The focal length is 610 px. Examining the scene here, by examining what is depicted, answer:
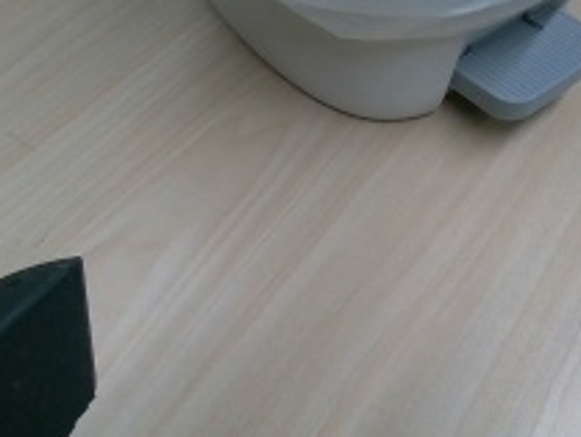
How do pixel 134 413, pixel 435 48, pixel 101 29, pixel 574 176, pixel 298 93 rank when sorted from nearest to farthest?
pixel 134 413, pixel 435 48, pixel 574 176, pixel 298 93, pixel 101 29

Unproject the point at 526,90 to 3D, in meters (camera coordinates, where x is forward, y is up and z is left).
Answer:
(0.252, 0.054, -0.100)

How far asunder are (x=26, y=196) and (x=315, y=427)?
154 millimetres

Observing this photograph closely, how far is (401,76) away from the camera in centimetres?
25.2

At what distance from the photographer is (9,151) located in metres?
0.272

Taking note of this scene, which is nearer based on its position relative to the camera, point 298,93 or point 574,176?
point 574,176

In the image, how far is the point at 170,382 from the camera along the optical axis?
21.4cm

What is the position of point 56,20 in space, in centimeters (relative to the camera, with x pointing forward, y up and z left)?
(32.1, 10.2, 12.1)

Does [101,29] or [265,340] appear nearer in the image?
[265,340]

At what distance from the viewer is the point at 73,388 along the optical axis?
0.089 m

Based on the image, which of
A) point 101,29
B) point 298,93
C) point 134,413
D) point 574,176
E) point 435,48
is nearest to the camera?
point 134,413

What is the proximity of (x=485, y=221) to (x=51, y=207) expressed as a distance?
0.596 feet

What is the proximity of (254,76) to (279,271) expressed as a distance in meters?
0.108

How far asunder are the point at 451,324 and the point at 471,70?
110 millimetres

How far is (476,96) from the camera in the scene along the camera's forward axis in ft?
0.849

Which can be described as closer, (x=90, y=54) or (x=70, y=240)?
(x=70, y=240)

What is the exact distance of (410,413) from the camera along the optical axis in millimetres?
208

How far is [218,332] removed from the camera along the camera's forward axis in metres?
0.224

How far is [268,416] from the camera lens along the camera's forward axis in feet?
0.684

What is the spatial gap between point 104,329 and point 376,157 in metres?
0.135

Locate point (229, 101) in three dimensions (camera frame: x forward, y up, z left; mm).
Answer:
(287, 55, 28)

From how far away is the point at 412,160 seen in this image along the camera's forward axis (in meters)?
0.268

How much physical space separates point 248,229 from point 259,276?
0.023 meters
